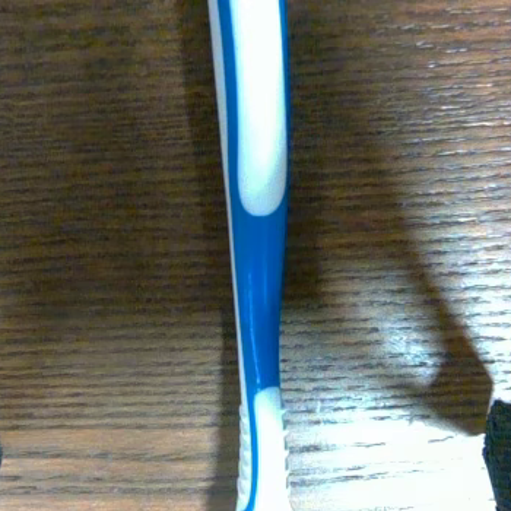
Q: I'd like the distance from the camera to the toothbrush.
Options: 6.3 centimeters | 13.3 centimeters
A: 6.3 centimeters
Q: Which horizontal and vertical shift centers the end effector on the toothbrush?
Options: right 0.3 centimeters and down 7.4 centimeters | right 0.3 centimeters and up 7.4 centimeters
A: right 0.3 centimeters and up 7.4 centimeters
